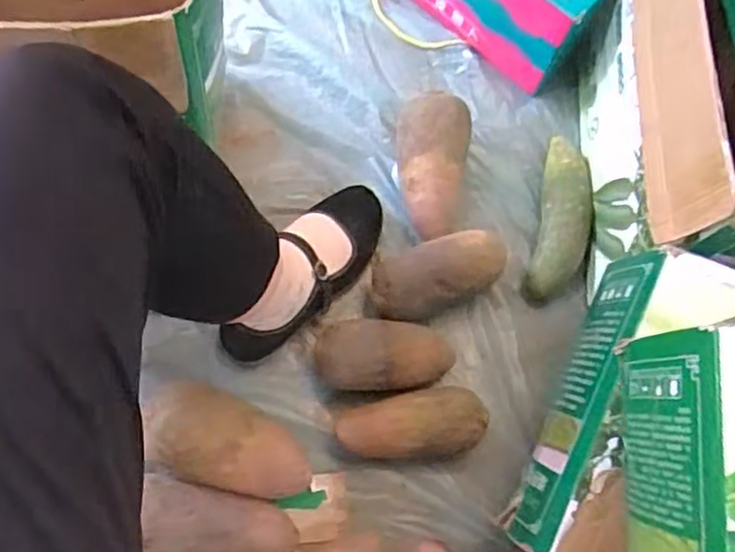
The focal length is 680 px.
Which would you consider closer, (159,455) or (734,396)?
(734,396)

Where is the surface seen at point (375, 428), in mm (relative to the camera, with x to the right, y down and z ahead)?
(7, 149, 663)

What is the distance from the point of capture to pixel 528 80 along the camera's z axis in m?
0.862

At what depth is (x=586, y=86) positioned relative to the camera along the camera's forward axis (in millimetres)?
885

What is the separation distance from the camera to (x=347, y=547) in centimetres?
64.3

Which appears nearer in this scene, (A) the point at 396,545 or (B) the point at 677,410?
(B) the point at 677,410

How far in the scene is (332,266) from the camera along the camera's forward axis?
2.323 ft

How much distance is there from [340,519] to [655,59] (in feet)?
1.816

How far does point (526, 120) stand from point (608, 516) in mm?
518

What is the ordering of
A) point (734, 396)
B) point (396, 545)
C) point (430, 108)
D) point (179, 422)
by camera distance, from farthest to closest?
point (430, 108) → point (396, 545) → point (179, 422) → point (734, 396)

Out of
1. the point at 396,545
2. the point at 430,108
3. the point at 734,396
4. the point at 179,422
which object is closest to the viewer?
the point at 734,396

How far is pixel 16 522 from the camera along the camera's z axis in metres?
0.311

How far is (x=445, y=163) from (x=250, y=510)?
0.421m

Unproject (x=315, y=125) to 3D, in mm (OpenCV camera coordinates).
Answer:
(-65, -187, 839)

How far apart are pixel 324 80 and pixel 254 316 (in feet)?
1.215

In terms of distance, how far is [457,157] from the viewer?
30.25 inches

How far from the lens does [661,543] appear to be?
426 millimetres

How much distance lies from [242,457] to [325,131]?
0.414 m

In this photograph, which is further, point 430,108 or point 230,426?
point 430,108

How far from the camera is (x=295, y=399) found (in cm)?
71.5

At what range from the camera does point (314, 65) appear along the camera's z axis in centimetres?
85.2

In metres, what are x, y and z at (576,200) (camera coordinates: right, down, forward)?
(0.236, -0.085, 0.780)

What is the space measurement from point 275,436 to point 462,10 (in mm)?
577
